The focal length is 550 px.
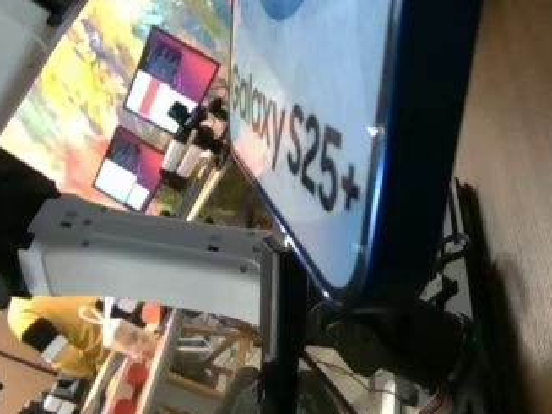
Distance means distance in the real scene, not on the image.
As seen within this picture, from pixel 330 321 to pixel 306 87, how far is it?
1.058 ft

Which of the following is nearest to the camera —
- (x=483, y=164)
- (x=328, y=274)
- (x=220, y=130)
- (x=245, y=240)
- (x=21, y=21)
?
(x=328, y=274)

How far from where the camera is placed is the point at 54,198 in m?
0.402

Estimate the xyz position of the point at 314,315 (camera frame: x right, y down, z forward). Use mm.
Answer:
(27, 74, 377)

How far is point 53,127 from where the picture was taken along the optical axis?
2997 millimetres

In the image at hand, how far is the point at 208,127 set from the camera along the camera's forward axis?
220.6 cm

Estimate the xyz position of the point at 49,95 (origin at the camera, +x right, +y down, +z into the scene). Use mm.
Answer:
(-1184, -584, 2878)

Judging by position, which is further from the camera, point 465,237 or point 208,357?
point 208,357

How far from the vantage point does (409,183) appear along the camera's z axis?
0.048m

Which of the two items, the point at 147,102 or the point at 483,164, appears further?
the point at 147,102

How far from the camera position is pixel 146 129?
2806mm

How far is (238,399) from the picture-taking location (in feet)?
0.260

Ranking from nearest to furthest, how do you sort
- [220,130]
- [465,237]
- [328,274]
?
1. [328,274]
2. [465,237]
3. [220,130]

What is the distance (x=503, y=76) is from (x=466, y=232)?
20.6 centimetres

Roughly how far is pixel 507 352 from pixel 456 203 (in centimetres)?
16.8

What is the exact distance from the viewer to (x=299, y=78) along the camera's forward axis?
6.8 centimetres

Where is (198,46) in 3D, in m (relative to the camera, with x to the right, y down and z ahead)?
(-0.371, -0.771, 2.628)

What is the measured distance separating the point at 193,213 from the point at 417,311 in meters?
1.962

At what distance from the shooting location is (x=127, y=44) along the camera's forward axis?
266.7cm

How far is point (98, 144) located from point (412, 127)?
10.316 ft

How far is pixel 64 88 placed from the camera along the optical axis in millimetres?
2847

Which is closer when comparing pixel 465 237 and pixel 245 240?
pixel 245 240

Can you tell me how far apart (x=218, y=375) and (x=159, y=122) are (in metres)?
1.306
